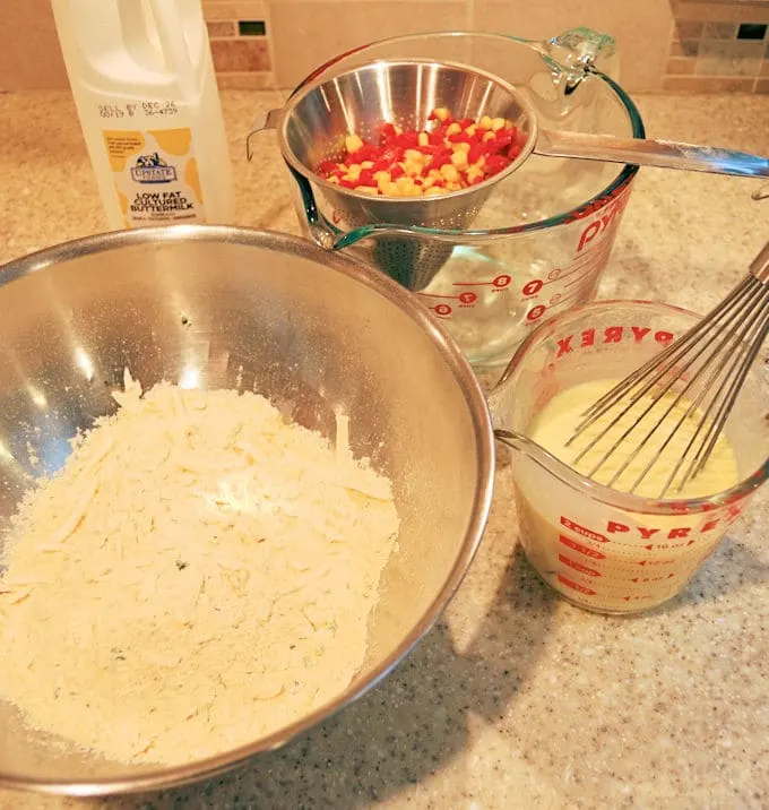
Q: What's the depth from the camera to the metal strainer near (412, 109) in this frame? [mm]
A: 710
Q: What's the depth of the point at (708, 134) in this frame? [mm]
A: 872
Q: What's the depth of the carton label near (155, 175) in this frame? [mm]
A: 691
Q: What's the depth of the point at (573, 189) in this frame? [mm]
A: 735
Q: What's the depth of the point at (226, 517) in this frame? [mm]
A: 618
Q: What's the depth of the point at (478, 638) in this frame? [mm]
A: 601
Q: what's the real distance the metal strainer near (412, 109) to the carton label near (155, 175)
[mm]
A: 152
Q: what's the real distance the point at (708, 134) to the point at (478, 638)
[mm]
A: 448
